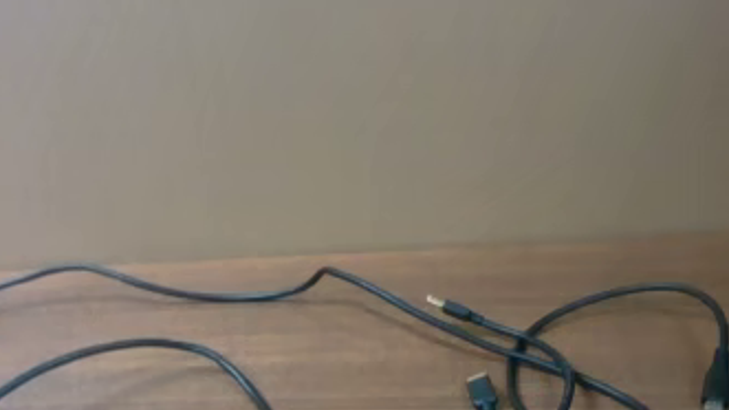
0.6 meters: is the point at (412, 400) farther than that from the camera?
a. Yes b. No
b
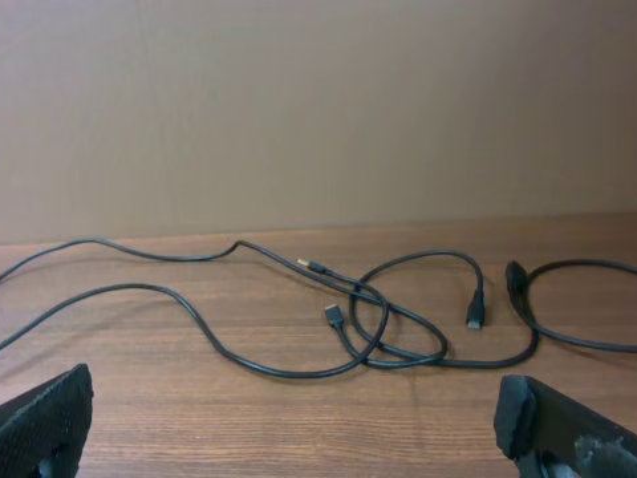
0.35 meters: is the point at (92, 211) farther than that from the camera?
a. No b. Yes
b
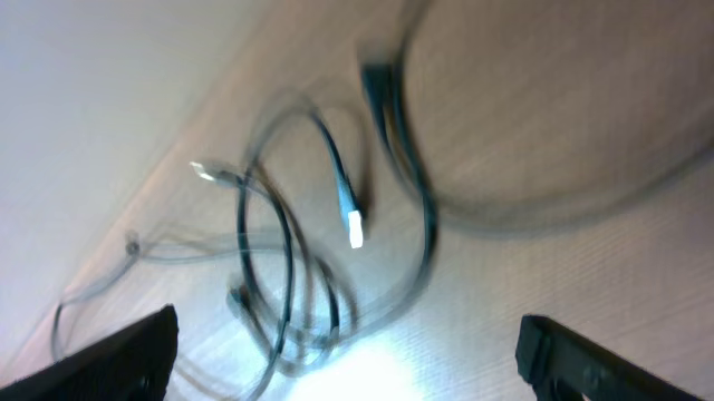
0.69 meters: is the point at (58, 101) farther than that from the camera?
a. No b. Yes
a
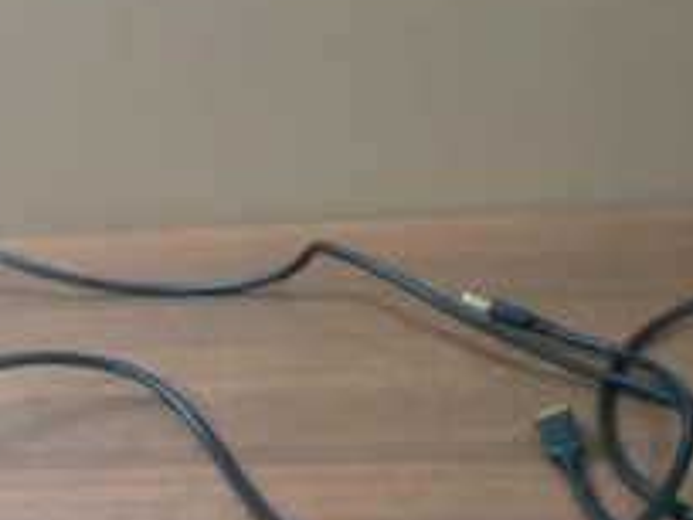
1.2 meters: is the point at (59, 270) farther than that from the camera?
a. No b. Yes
a
